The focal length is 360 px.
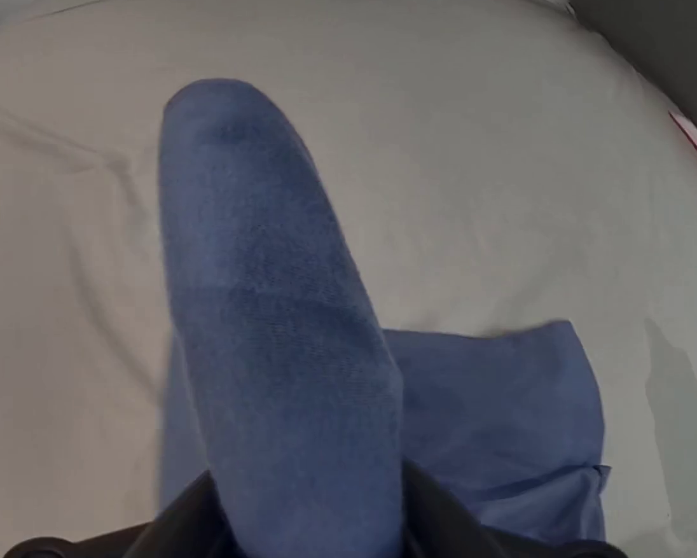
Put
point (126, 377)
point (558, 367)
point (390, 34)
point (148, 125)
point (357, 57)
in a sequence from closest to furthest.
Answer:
point (126, 377), point (558, 367), point (148, 125), point (357, 57), point (390, 34)

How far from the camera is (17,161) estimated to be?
28.3 centimetres

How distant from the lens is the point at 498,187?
0.342m

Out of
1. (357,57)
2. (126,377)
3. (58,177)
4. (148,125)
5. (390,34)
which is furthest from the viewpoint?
(390,34)

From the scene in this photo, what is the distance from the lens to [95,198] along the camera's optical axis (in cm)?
27.1

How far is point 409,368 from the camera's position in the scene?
0.715ft

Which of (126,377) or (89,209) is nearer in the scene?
(126,377)

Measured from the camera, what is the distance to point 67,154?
0.295m

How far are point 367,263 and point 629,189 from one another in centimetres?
40.6

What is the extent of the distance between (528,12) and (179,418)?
4.009ft

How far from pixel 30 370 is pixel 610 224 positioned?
1.878 feet

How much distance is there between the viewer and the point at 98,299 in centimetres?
22.7

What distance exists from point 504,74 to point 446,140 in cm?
26.2

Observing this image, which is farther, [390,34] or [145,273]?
[390,34]

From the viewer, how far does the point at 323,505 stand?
65 mm

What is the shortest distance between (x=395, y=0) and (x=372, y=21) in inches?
6.68

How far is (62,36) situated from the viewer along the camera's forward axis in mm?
452

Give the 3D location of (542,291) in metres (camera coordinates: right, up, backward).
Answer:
(0.168, -0.011, -0.286)

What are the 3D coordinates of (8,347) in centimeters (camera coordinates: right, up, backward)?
(-26.1, -5.7, -19.3)

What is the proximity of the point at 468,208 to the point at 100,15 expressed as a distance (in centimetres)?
81.5

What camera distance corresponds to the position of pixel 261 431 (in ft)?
0.227

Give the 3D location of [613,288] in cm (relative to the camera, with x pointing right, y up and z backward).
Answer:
(26.5, -1.1, -30.1)

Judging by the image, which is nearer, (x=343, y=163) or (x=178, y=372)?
(x=178, y=372)
